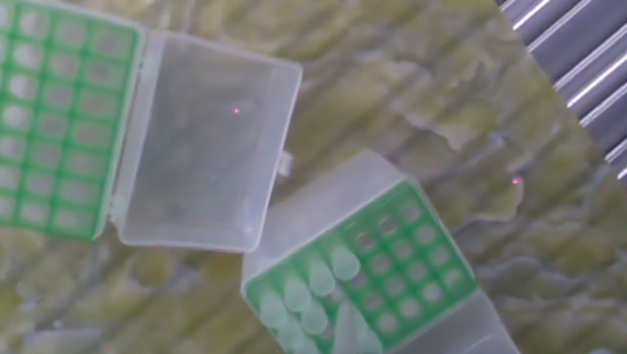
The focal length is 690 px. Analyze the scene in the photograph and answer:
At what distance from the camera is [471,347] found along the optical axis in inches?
20.22

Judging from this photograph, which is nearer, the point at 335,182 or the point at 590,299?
the point at 335,182

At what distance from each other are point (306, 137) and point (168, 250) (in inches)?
5.42

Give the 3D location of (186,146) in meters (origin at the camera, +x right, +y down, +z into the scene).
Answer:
(-0.094, -0.022, 0.526)

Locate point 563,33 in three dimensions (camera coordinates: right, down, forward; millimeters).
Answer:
(200, -115, 547)

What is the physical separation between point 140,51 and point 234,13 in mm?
139

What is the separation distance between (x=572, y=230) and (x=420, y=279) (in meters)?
0.22

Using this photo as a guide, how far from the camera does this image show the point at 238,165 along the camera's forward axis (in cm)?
53.4

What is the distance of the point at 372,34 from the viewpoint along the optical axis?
526 millimetres

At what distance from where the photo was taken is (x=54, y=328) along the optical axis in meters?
0.55

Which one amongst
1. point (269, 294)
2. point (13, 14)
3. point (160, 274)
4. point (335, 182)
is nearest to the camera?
point (13, 14)

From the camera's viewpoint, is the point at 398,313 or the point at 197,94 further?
the point at 197,94

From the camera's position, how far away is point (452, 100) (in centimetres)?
54.6

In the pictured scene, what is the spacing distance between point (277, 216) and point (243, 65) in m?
0.11

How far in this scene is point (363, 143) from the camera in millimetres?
545

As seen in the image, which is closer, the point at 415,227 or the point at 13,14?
the point at 13,14

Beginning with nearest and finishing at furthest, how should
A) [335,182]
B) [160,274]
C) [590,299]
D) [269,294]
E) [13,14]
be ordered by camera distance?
[13,14] → [269,294] → [335,182] → [160,274] → [590,299]

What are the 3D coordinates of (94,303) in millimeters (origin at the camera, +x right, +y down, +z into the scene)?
(-168, 98, 549)

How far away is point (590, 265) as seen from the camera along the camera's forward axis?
23.40 inches

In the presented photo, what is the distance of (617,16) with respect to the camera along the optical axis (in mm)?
549

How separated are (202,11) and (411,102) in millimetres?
172

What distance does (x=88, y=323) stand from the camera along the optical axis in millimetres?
552

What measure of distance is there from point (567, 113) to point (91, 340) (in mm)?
422
